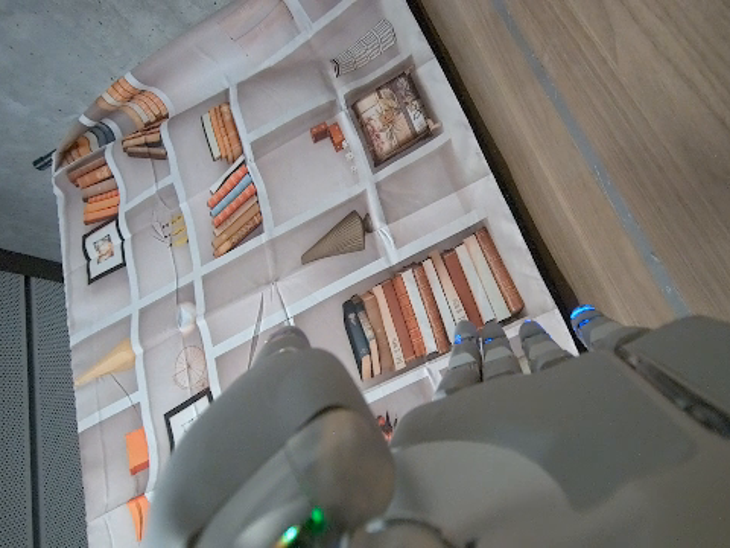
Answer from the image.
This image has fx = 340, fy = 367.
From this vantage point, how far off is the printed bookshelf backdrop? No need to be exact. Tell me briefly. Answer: Depth: 62 cm.
